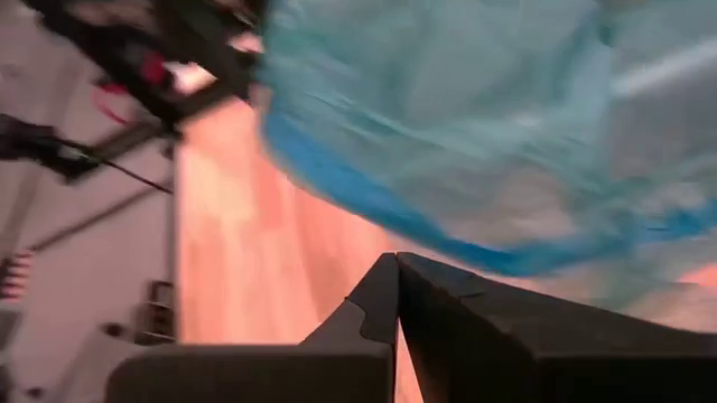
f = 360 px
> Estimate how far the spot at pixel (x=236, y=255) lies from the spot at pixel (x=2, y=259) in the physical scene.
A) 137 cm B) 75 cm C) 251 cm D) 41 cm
C
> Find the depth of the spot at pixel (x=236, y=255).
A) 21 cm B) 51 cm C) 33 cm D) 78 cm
B
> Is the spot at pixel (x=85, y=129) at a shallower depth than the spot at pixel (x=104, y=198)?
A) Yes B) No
B
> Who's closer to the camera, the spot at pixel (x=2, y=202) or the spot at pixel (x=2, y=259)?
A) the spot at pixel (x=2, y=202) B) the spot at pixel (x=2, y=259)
B
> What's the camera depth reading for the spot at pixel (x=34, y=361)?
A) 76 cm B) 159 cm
B
